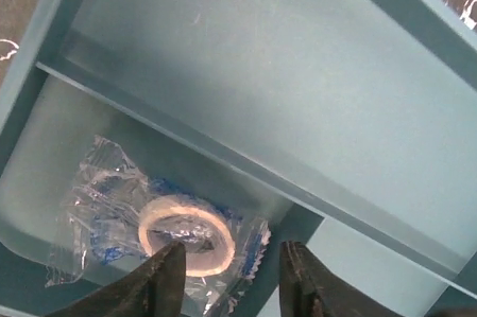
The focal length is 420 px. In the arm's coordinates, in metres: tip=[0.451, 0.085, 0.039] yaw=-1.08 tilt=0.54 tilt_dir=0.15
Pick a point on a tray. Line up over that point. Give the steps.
Tray: pixel (339, 70)
Where the gripper would land: (225, 232)
Gap right in the picture ~ 0.044 m
Gap up in the picture ~ 0.059 m
Picture right, in the arm's axes = (cos(yaw), sin(yaw)) = (cos(-1.08), sin(-1.08)) = (0.471, -0.882)
Picture up, in the arm's axes = (-sin(yaw), cos(yaw)) = (0.882, 0.471)
Move = gap right * picture right + gap up * picture up = 0.044 * (0.471, -0.882) + 0.059 * (0.882, 0.471) = (0.073, -0.011) m
Goal = tip + move = (0.451, 0.085) + (0.073, -0.011) = (0.524, 0.074) m
Distance to move = sqrt(0.073**2 + (-0.011)**2) = 0.074 m
Lined up already (within 0.02 m)? 0.074 >= 0.02, so no
